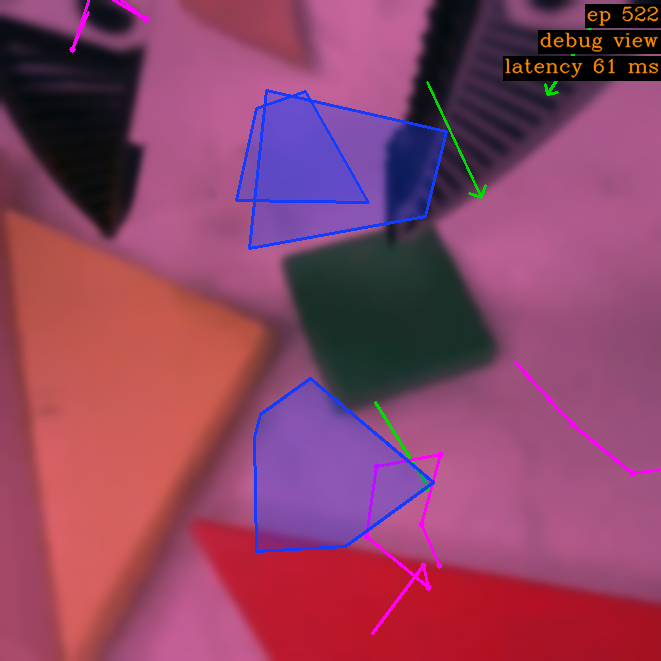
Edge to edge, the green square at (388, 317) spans 1.4 inches.
